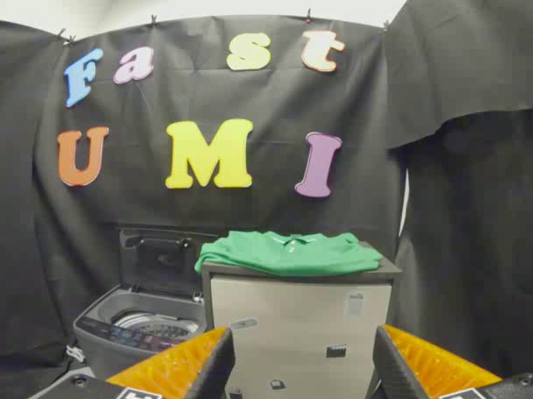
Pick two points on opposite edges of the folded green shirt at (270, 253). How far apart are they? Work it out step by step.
Actual span ≈ 37.9 cm
Opposite edges: (200, 252), (383, 255)
Span in the image = √((383 − 200)² + (255 − 252)²) = 183 px
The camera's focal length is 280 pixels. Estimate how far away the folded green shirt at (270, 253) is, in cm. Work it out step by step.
Distance from the camera = focal length × actual span ÷ span in the image = 280 × 37.9 ÷ 183 = 58.0 cm
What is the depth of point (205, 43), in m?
1.00
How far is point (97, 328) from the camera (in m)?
0.55
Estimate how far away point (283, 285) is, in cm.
51.9
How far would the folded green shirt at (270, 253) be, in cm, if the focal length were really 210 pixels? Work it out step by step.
Distance from the camera = focal length × actual span ÷ span in the image = 210 × 37.9 ÷ 183 = 43.5 cm
